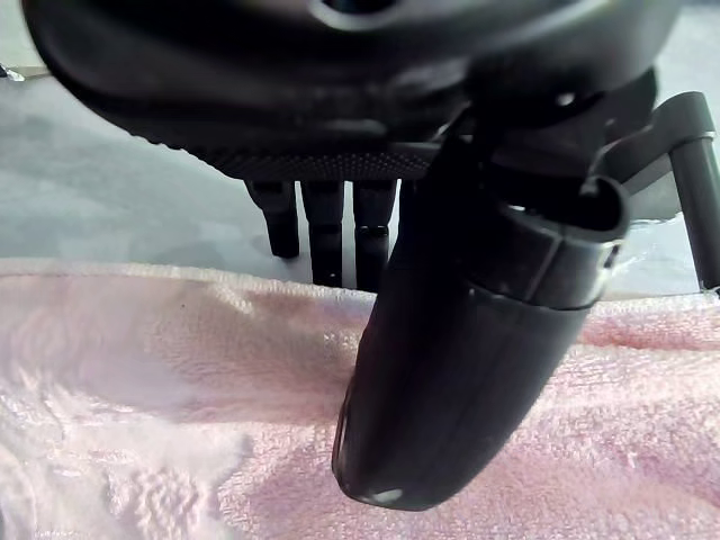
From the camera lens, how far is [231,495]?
0.366 ft

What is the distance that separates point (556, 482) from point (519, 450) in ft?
0.041

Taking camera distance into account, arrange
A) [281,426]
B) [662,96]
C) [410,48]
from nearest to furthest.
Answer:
[410,48], [281,426], [662,96]

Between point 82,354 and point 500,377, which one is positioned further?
point 82,354

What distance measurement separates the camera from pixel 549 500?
0.324 ft

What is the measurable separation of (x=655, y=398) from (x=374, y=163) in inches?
4.19

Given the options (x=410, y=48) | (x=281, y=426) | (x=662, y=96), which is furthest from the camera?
(x=662, y=96)

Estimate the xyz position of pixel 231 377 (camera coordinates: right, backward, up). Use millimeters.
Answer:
(-50, -117, -32)

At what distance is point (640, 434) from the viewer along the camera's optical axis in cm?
10.0

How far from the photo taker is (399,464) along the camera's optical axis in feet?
0.215

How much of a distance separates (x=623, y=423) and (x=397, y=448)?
0.079 meters

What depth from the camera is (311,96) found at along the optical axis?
0.046m

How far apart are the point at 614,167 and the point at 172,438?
0.677 feet

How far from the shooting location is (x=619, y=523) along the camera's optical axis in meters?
0.094

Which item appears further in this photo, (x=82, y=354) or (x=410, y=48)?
(x=82, y=354)

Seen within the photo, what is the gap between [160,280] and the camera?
12.4 centimetres

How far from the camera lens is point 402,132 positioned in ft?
0.169

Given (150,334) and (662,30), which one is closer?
(662,30)

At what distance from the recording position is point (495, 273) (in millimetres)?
45

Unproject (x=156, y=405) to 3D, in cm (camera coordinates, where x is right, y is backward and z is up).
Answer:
(-7.7, -12.0, -4.3)

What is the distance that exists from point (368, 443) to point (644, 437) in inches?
3.41

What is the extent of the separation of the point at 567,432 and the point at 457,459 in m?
0.060

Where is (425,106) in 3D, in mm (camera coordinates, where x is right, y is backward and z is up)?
(7, -48, 25)
